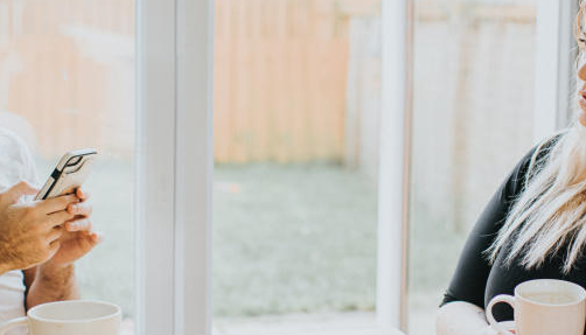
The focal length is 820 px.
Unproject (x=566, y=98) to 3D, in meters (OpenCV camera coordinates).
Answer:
(0.72, -0.18, 2.14)

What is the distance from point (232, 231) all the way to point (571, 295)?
3369 millimetres

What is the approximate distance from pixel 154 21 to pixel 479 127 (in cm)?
92

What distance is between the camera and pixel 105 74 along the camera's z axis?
195cm

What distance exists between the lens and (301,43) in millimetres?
3379

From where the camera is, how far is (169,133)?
6.37 feet

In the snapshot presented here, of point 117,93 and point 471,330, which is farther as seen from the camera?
point 117,93

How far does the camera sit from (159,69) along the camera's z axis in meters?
1.92

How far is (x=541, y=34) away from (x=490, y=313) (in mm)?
1134

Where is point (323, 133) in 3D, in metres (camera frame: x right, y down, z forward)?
(0.14, -0.15, 3.64)

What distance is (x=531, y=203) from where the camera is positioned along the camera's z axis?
151 centimetres

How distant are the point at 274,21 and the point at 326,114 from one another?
533 mm

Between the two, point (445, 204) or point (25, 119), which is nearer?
point (25, 119)

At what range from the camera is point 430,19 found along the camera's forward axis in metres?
2.19

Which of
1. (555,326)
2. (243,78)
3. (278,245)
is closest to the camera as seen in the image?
(555,326)

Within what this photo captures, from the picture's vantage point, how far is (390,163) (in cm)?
220

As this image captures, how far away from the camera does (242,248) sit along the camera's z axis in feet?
14.4

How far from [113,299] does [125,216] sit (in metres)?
0.20

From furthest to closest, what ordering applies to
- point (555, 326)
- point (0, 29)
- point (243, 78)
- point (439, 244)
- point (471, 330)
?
point (243, 78) > point (439, 244) > point (0, 29) > point (471, 330) > point (555, 326)

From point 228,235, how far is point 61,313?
3.39 meters

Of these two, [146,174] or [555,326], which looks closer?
[555,326]

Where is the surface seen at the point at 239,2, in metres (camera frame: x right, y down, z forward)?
(-0.19, -0.61, 3.08)

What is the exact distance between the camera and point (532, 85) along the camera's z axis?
2.24 metres
